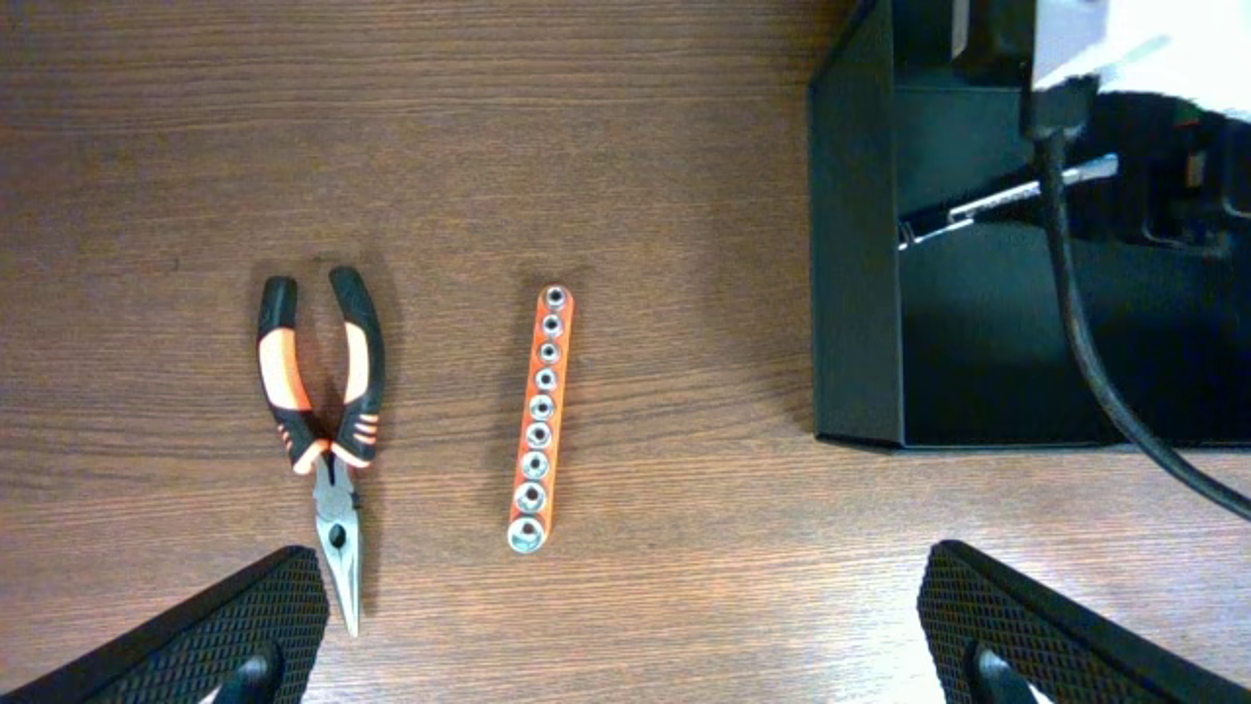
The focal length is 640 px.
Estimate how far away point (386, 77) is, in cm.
31.3
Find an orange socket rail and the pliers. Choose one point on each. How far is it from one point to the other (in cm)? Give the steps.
Orange socket rail: pixel (554, 319), depth ≈ 29.2 cm
Pliers: pixel (323, 456), depth ≈ 28.3 cm
Offset in the image plane ≈ 11.9 cm
Depth offset = 29.2 - 28.3 = 0.9 cm
Total distance = √(offset in the image plane² + depth offset²) = √(11.9² + 0.9²) = 11.9 cm
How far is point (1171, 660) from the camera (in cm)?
6.0
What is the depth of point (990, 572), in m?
0.080
